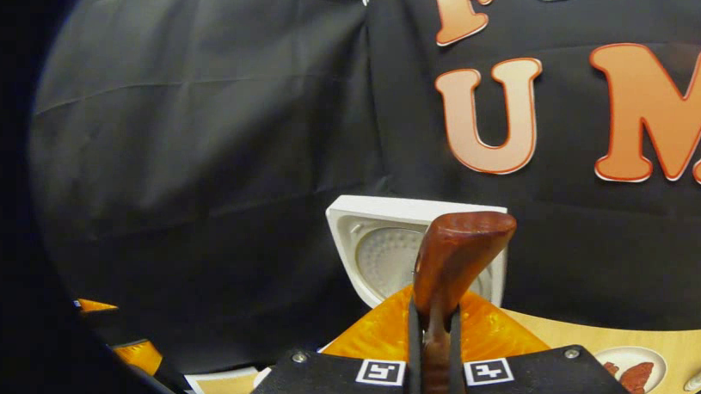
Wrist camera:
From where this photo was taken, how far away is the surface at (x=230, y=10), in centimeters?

66.8 cm

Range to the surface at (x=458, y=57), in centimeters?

58.8 cm

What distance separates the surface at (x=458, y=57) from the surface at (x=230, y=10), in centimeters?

78.7 cm

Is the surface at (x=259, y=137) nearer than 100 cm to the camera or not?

yep

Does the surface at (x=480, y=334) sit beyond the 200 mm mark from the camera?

nope

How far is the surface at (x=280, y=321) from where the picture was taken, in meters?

0.950 m

